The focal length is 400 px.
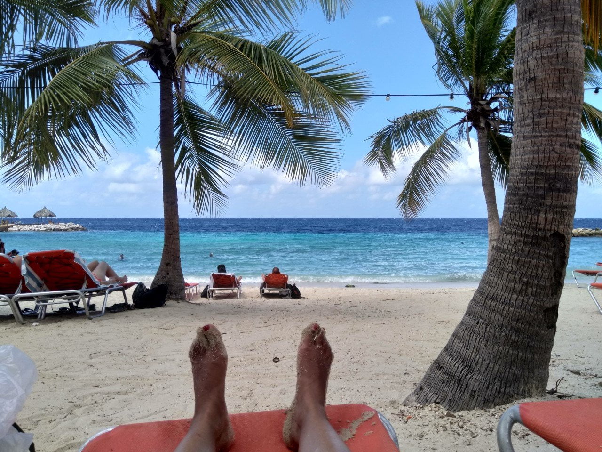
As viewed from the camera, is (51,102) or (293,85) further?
(293,85)

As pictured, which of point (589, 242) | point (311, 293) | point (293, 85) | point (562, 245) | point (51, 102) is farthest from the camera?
point (589, 242)

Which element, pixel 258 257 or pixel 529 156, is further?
pixel 258 257

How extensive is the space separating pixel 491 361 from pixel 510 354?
105 millimetres

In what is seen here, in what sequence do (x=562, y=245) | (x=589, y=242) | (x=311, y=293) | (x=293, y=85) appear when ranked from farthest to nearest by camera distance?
(x=589, y=242)
(x=311, y=293)
(x=293, y=85)
(x=562, y=245)

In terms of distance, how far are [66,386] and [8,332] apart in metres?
2.52

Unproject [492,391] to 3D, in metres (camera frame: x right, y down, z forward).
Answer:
(1.07, 0.93, 2.23)

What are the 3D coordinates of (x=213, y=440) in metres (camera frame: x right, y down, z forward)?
(-0.34, 0.83, 1.54)

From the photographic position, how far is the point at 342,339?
4422mm

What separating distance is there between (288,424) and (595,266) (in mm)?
20160

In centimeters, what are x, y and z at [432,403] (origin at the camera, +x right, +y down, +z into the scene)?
(78, 105, 236)

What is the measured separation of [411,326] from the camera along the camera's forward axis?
17.1 feet

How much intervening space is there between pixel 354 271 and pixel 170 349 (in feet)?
42.6

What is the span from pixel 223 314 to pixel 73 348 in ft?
7.13

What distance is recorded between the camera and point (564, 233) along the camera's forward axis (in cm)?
214

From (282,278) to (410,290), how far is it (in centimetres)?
323

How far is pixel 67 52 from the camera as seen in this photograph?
235 inches

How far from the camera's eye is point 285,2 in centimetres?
502

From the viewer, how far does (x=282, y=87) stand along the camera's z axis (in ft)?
18.6

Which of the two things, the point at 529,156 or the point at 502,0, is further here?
the point at 502,0

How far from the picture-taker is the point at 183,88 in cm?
612

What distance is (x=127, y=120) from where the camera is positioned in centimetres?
631

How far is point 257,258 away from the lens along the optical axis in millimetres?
21297
